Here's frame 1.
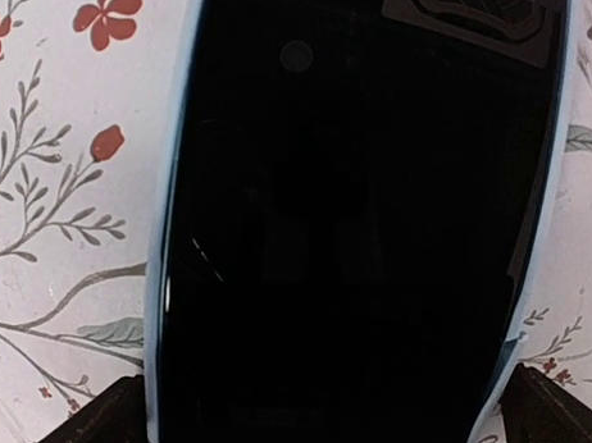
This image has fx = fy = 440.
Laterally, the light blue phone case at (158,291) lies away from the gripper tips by 0.04 meters left.
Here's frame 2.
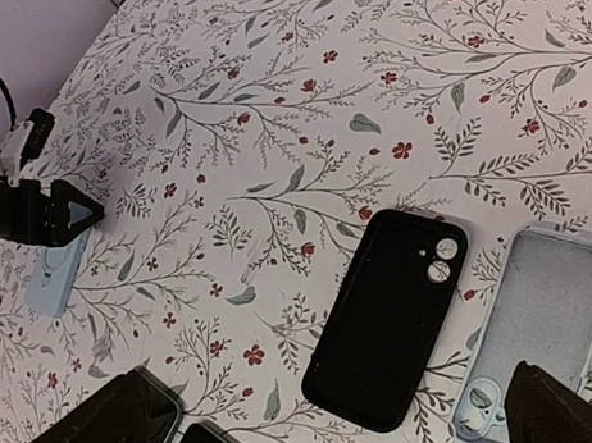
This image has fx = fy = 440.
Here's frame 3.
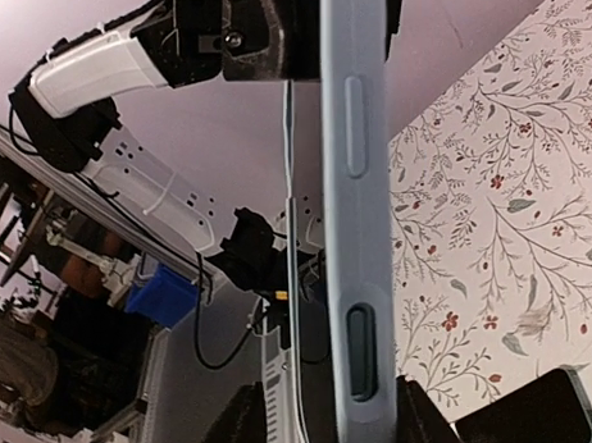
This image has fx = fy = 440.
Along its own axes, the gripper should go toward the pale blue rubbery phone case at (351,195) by 0.00 meters right and 0.05 meters up.
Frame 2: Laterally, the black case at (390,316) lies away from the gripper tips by 0.05 meters right.
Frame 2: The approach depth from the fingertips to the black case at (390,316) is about 0.16 meters.
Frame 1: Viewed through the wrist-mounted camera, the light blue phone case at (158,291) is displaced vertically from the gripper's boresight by 0.03 meters up.
